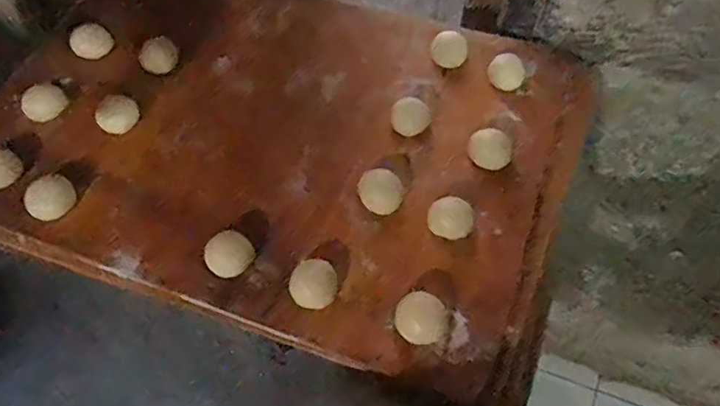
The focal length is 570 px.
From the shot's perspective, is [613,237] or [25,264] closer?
[25,264]

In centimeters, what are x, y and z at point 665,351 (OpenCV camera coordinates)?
(71.0, 34.5, 133.5)

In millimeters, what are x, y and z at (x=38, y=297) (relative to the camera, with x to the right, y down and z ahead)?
(-312, 91, 548)

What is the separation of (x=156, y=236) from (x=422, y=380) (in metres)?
0.292

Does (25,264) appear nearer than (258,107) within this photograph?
Yes

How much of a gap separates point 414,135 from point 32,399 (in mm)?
449

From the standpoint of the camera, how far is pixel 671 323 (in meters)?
1.187

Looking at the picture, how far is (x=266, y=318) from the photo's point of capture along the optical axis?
1.688 feet

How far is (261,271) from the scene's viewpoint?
0.534 m

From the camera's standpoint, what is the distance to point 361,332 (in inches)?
19.99

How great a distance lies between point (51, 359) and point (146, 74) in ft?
1.090

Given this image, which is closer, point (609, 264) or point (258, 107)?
point (258, 107)

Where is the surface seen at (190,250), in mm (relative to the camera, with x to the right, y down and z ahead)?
(-166, 46, 555)

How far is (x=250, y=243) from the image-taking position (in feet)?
1.768

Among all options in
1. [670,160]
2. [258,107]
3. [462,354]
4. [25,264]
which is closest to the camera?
[462,354]

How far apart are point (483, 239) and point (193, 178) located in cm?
30.5

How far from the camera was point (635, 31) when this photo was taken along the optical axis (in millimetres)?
691

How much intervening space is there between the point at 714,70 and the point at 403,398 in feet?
1.819

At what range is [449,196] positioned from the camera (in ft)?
1.883

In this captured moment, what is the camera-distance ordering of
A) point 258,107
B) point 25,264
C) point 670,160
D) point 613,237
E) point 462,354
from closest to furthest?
point 462,354 → point 25,264 → point 258,107 → point 670,160 → point 613,237

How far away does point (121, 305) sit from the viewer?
546 mm

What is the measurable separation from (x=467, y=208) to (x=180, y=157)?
1.014 feet

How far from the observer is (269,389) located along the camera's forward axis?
51.6 centimetres
